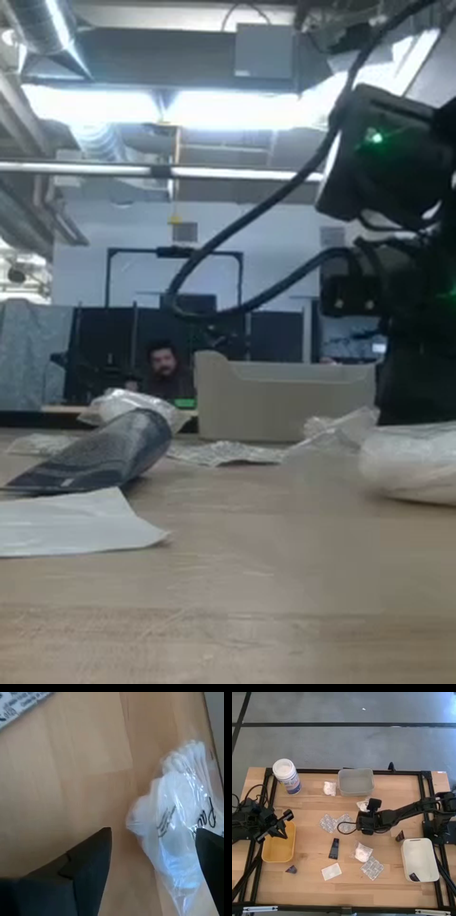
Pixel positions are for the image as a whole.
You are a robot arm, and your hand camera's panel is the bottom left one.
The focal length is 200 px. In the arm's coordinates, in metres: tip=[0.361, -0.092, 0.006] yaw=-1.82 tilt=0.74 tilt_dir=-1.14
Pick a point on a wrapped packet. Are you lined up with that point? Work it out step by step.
Wrapped packet: at (178, 829)
Spot straight below the gripper: (139, 835)
Gap right in the picture ≈ 0.027 m
Gap up in the picture ≈ 0.004 m
Picture right, in the arm's axes = (cos(yaw), sin(yaw)) = (cos(-1.82), sin(-1.82)) = (-0.247, -0.969)
Picture up, in the arm's axes = (-sin(yaw), cos(yaw)) = (0.969, -0.247)
Move = gap right · picture right + gap up · picture up = 0.027 · (-0.247, -0.969) + 0.004 · (0.969, -0.247) = (-0.003, -0.027) m
New position = tip + move = (0.361, -0.092) + (-0.003, -0.027) = (0.358, -0.119) m
Length of the move = √((-0.003)² + (-0.027)²) = 0.027 m
Lined up (within 0.02 m)? 0.027 ≥ 0.02, so no
